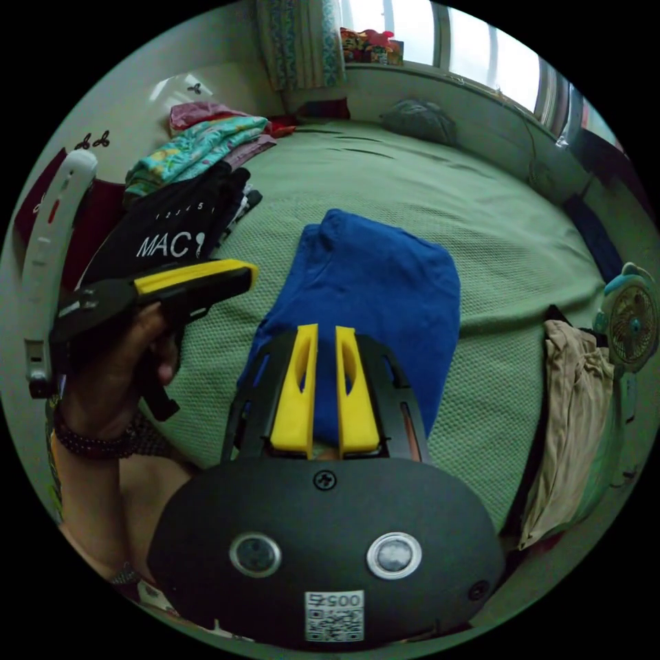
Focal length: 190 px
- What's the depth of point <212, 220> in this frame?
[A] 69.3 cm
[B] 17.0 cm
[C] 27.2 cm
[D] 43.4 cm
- C
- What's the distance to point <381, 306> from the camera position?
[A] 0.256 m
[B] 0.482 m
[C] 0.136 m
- A
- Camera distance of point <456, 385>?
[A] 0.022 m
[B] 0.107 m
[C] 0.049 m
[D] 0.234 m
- D
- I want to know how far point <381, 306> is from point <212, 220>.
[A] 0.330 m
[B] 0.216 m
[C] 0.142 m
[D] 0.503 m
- A
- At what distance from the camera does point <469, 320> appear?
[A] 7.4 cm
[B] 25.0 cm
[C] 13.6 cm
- B
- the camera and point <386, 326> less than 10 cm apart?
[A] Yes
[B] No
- B
